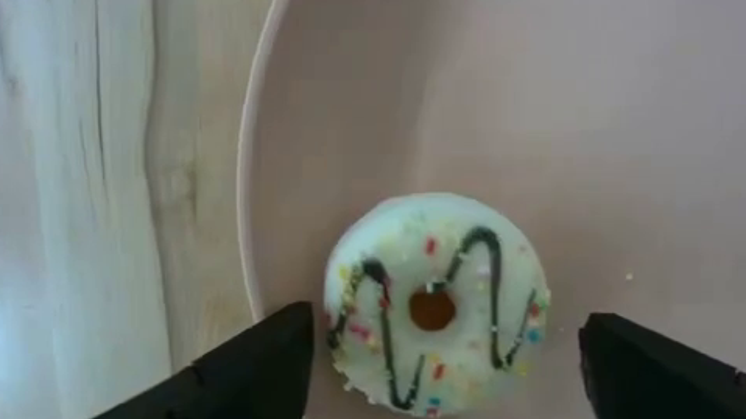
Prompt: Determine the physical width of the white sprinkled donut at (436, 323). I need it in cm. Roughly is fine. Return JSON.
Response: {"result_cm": 4}

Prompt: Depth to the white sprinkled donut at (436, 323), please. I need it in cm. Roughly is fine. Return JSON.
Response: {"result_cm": 9}

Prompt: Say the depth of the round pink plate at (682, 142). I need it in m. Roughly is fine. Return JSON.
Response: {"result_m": 0.10}

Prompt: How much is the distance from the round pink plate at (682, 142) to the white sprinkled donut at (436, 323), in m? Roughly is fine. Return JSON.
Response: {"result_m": 0.06}

